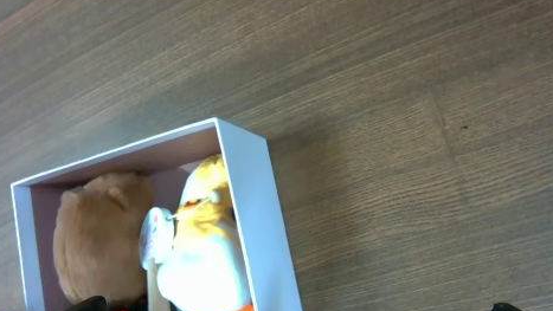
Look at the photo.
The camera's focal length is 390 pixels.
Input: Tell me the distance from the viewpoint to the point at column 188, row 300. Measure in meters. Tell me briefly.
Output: The distance between the lens and the point at column 188, row 300 is 0.286 m.
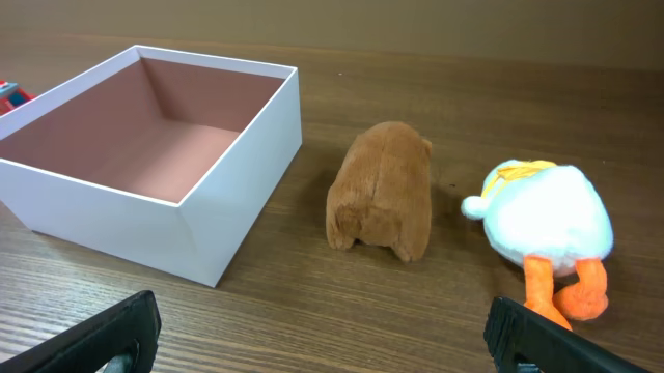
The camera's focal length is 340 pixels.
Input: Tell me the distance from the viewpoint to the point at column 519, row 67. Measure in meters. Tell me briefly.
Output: The distance between the lens and the point at column 519, row 67 is 0.540 m.
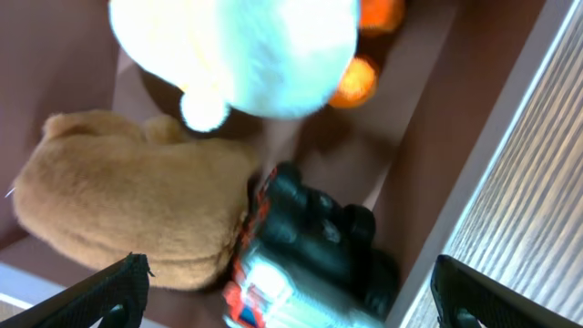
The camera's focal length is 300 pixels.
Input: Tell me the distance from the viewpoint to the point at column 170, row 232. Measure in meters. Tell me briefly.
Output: The distance between the lens and the point at column 170, row 232 is 0.120 m.
